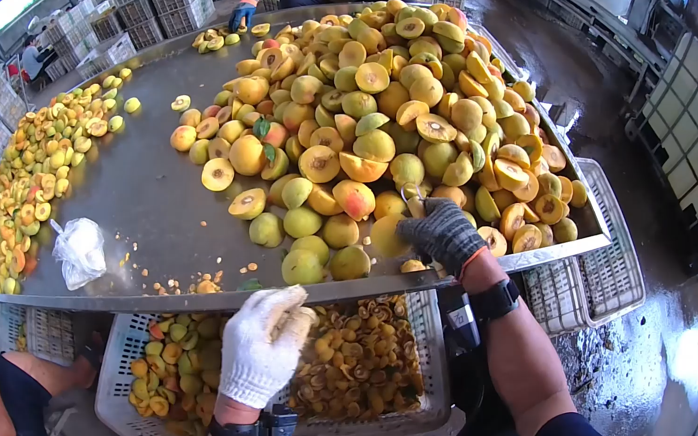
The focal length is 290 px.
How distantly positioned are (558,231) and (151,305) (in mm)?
748

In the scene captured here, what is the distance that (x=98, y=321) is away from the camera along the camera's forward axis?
65.7 centimetres

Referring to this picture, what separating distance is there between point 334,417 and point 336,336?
0.209 metres

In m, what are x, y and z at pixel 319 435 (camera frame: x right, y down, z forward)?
(-0.048, 0.413, 0.433)

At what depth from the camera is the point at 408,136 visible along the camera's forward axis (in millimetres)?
473

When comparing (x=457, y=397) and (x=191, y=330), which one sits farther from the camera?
(x=191, y=330)

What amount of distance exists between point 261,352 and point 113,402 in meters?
0.641

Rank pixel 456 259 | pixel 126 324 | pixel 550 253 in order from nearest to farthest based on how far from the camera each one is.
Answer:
pixel 456 259 < pixel 550 253 < pixel 126 324

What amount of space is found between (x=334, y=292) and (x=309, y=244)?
3.32 inches

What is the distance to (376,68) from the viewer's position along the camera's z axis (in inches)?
17.75

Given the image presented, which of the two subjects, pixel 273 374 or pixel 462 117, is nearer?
pixel 273 374

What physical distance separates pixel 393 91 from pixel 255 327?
0.417 metres

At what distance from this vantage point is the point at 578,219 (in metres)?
0.490

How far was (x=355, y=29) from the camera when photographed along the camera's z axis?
525 mm

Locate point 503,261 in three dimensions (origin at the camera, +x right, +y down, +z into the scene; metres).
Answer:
(0.244, 0.065, 0.402)

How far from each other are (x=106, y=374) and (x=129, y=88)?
3.196 feet

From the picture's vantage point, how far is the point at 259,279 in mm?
439

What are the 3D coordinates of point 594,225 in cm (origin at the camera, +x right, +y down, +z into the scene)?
(55.8, 0.5, 47.5)

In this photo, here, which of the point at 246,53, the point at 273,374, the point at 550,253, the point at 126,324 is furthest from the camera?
the point at 246,53

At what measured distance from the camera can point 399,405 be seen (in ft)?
1.885

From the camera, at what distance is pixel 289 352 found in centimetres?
25.8

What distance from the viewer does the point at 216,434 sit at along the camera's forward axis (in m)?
0.211
